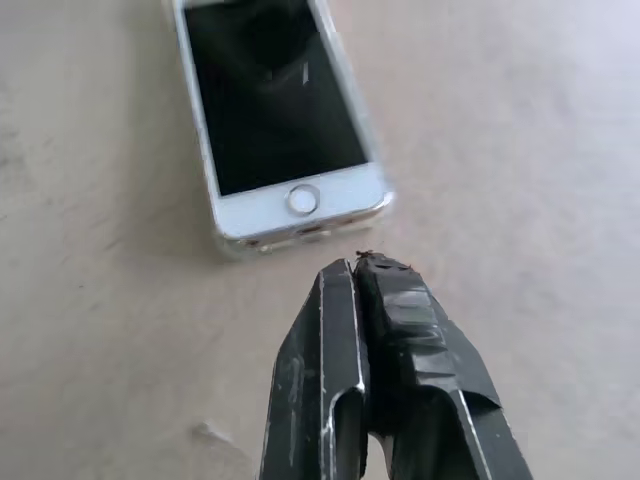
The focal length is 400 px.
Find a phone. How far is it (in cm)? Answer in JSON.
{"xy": [294, 170], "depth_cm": 12.9}
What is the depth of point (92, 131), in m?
0.147
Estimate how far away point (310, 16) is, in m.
0.154
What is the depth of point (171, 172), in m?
0.144
